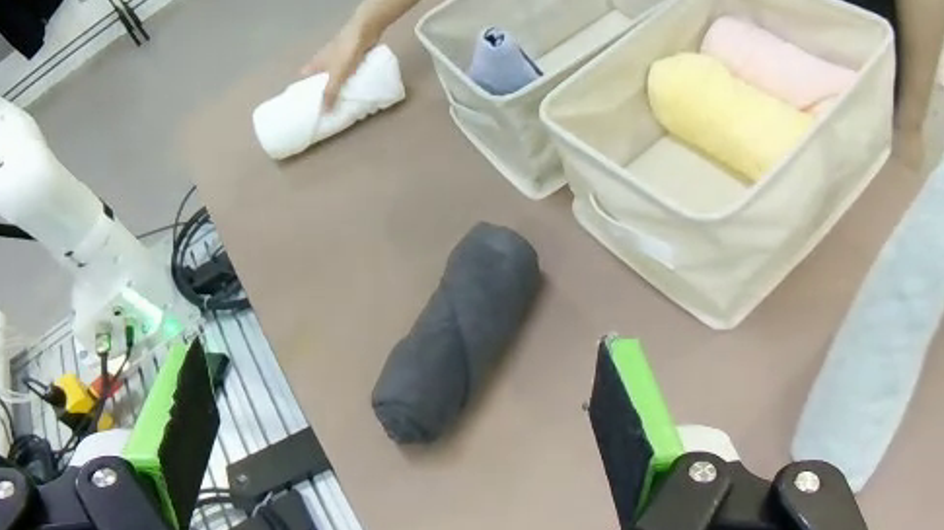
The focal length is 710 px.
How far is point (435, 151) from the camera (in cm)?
86.2
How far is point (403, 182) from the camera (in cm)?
84.9
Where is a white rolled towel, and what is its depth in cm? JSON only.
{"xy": [290, 123], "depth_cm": 93.6}
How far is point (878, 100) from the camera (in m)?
0.510
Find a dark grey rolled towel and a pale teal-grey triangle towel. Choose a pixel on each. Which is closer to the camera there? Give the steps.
Dark grey rolled towel: pixel (456, 330), depth ≈ 57.8 cm
Pale teal-grey triangle towel: pixel (892, 304), depth ≈ 37.6 cm
Comparison: 37.6 < 57.8
Closer: pale teal-grey triangle towel
